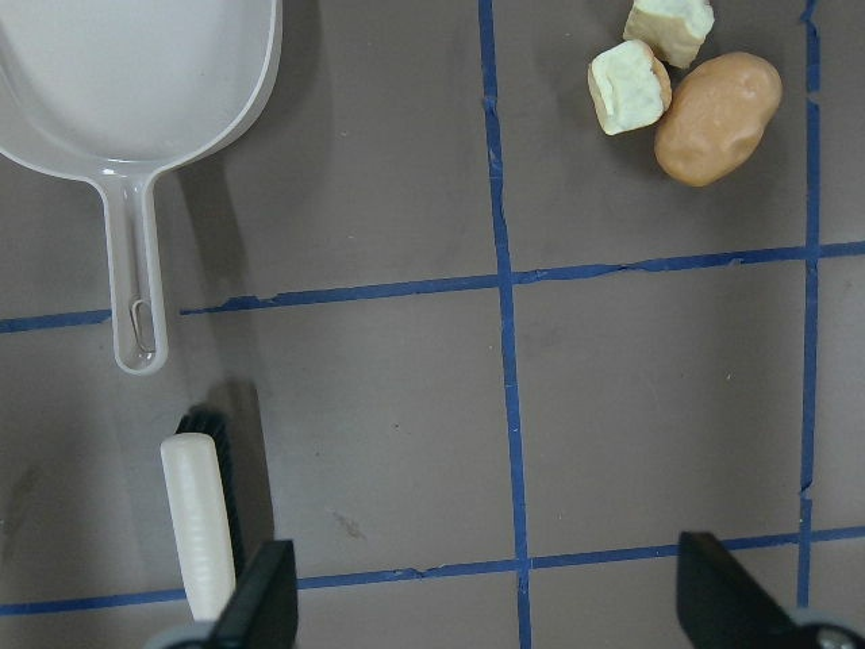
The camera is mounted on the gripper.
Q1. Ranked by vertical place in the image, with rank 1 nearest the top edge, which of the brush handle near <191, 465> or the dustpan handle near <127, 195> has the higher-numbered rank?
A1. the brush handle

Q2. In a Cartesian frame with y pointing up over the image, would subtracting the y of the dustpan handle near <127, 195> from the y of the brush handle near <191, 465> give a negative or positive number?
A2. negative

